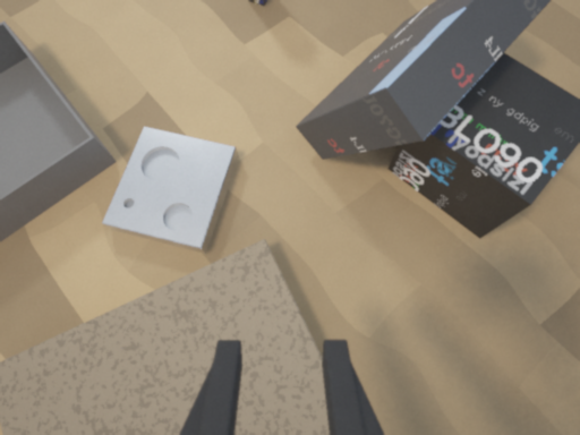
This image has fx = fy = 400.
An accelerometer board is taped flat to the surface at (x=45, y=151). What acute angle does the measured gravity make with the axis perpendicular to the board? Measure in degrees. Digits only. 0
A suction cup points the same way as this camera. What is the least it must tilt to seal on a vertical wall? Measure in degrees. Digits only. 71
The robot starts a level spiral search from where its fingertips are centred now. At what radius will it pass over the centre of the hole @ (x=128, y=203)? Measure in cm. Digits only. 11.6
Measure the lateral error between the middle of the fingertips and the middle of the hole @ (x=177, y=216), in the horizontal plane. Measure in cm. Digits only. 9.1
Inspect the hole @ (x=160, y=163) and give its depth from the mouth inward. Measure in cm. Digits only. 0.3
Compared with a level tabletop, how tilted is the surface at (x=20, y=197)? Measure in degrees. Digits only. 90
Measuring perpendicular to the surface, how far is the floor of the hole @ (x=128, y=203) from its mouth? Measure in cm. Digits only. 0.4
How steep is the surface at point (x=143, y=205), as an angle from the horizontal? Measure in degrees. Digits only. 0
